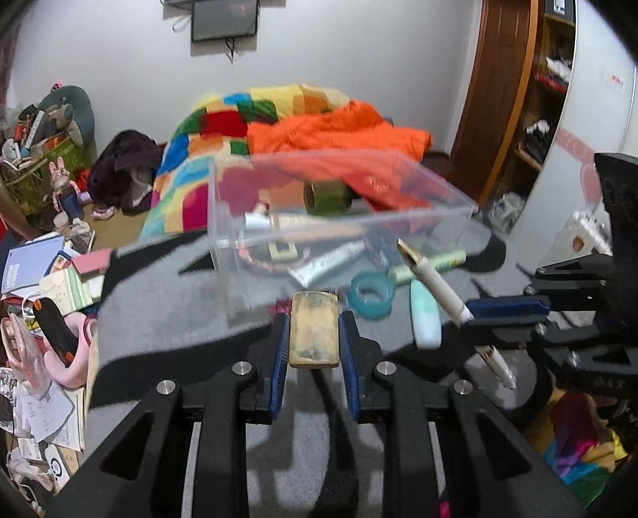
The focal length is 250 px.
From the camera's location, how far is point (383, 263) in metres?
0.23

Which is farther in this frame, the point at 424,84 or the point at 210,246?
the point at 424,84

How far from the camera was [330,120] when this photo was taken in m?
0.61

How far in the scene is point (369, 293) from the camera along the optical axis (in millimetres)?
225

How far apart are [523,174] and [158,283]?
1934 mm

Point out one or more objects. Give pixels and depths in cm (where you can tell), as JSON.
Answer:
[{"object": "flat tan block", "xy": [314, 334], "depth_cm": 11.7}, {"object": "clear bin", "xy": [356, 221]}]

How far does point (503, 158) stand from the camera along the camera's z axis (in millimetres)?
1095

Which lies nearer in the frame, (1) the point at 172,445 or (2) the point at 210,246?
(1) the point at 172,445

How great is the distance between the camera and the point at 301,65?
1330 millimetres

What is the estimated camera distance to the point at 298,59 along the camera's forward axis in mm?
1291

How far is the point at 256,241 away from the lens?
6.22 inches

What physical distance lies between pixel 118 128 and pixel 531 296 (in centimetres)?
199.4

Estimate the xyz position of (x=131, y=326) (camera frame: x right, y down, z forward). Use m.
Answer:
(-0.161, 0.059, 0.169)

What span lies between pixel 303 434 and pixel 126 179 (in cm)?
94.2

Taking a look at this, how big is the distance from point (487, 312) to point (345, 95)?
104.9 cm

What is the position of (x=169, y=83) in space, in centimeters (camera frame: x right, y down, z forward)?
(-93.6, -110.7, 110.1)

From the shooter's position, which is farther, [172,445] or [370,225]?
[370,225]

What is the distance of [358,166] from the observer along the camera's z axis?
12.74 inches
